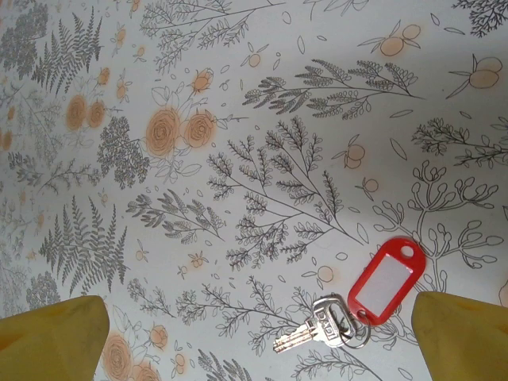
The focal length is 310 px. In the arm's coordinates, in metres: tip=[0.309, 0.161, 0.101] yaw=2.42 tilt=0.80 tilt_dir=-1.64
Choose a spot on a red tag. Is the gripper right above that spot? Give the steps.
Red tag: at (387, 279)
Where the gripper would land: (345, 278)
Gap right in the picture ≈ 0.021 m
Gap up in the picture ≈ 0.000 m
Picture right, in the arm's axes = (cos(yaw), sin(yaw)) = (cos(2.42), sin(2.42)) = (-0.751, 0.661)
Picture up, in the arm's axes = (-sin(yaw), cos(yaw)) = (-0.661, -0.751)
Move = gap right × picture right + gap up × picture up = 0.021 × (-0.751, 0.661) + 0.000 × (-0.661, -0.751) = (-0.016, 0.014) m
Target = tip + move = (0.309, 0.161) + (-0.016, 0.014) = (0.293, 0.175) m
Distance to move = √((-0.016)² + 0.014²) = 0.021 m
Lined up (within 0.02 m)? 0.021 ≥ 0.02, so no
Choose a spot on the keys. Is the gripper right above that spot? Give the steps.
Keys: at (334, 327)
Where the gripper would land: (345, 278)
Gap right in the picture ≈ -0.007 m
Gap up in the picture ≈ -0.026 m
Picture right, in the arm's axes = (cos(yaw), sin(yaw)) = (cos(2.42), sin(2.42)) = (-0.751, 0.661)
Picture up, in the arm's axes = (-sin(yaw), cos(yaw)) = (-0.661, -0.751)
Move = gap right × picture right + gap up × picture up = -0.007 × (-0.751, 0.661) + (-0.026) × (-0.661, -0.751) = (0.022, 0.015) m
Target = tip + move = (0.309, 0.161) + (0.022, 0.015) = (0.331, 0.176) m
Distance to move = √(0.022² + 0.015²) = 0.027 m
Lined up (within 0.02 m)? 0.027 ≥ 0.02, so no
